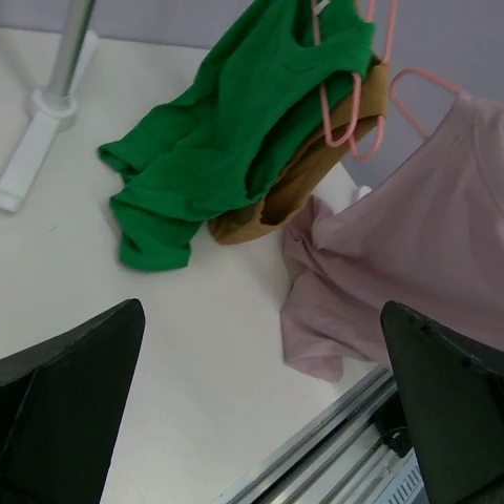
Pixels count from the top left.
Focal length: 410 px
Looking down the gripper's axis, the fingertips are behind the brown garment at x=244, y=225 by 10.9 inches.
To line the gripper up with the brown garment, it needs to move 1.3 inches left.
